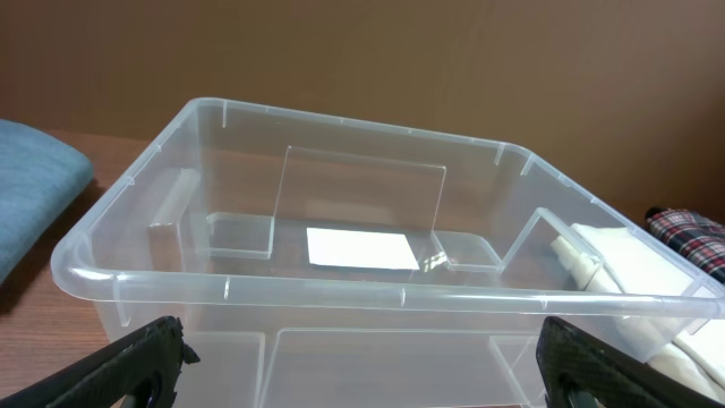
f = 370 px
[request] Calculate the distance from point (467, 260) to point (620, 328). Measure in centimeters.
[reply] About 21.3cm.
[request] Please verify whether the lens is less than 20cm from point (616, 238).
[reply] Nope.
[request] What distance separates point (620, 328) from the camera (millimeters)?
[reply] About 243mm.
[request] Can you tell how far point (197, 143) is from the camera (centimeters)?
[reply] About 35.5cm.
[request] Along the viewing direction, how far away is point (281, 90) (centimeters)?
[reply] About 55.0cm.
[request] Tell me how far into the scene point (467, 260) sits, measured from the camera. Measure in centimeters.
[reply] About 45.0cm.
